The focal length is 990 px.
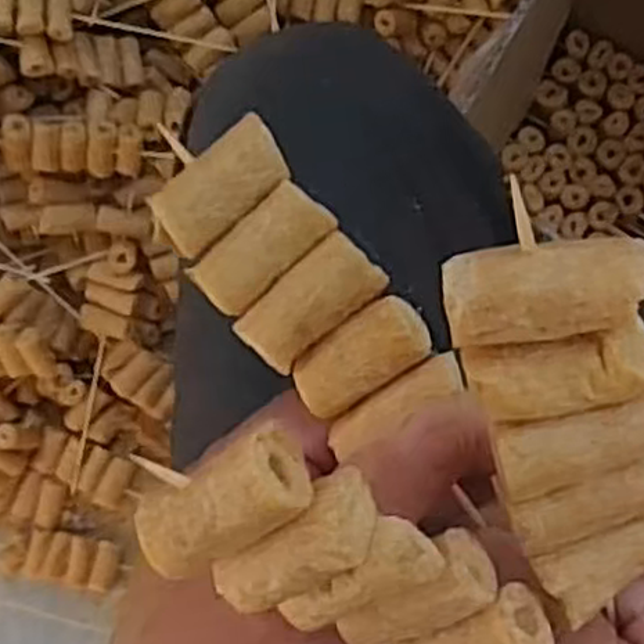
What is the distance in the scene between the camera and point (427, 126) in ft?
1.326

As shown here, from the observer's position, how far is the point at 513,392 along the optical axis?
0.631ft

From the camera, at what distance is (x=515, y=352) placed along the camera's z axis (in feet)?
0.632

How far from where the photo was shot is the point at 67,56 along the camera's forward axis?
2.289 feet

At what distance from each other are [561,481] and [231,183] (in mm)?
112

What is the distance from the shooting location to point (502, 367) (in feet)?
0.630

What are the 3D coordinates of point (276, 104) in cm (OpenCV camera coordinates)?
(-1.8, -8.8, 40.3)

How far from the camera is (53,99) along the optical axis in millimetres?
729

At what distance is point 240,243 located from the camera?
0.830ft

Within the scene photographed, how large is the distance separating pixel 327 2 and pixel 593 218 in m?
0.275

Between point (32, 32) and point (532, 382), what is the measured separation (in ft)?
1.908

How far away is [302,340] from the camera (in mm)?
255

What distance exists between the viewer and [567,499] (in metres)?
0.213

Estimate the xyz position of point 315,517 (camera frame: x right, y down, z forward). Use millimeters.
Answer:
(-1, 38, 193)

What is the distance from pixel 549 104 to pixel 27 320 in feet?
1.325

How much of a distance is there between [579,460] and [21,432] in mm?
622

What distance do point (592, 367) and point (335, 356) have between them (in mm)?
81

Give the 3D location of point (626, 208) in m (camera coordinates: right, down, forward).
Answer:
(0.203, -0.075, 0.651)
